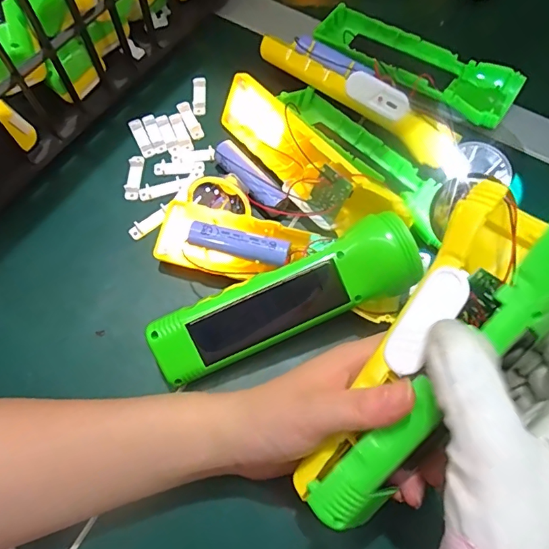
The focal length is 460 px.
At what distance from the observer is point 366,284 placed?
27.1cm

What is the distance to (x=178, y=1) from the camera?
38.9 cm

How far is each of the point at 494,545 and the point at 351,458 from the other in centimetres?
6.0

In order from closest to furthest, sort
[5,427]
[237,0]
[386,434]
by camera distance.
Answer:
1. [386,434]
2. [5,427]
3. [237,0]

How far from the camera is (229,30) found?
0.39 metres

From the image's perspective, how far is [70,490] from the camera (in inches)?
8.73

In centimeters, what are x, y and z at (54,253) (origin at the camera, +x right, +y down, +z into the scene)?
(-15.3, -1.4, 32.2)

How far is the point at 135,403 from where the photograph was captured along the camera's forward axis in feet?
0.78

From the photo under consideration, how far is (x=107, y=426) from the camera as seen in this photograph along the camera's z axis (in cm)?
22.9

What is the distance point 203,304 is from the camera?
0.27 m

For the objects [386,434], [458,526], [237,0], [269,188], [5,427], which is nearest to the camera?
[458,526]

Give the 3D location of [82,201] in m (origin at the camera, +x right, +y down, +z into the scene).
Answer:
(-0.140, -0.053, 0.336)

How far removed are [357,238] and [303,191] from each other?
80 millimetres

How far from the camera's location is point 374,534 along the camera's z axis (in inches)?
9.96

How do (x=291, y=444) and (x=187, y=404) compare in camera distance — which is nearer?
(x=291, y=444)

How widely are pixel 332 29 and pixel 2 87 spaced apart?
259mm

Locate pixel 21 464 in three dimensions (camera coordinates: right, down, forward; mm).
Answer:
(-120, 90, 219)

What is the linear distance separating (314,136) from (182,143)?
10.7 centimetres

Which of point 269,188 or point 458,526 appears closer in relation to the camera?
point 458,526

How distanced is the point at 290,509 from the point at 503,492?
0.460 ft

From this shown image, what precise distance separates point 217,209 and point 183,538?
197mm

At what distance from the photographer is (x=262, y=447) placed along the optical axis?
21.2 centimetres
